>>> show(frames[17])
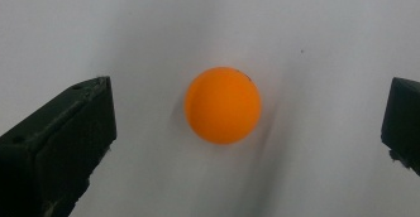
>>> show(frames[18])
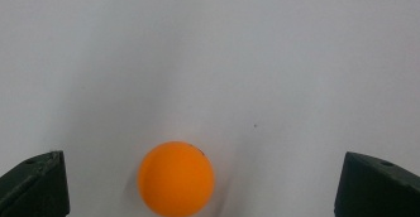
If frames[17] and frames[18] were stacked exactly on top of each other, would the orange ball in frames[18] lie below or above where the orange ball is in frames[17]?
below
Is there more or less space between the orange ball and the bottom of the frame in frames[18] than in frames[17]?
less
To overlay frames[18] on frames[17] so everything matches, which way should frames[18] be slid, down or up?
up
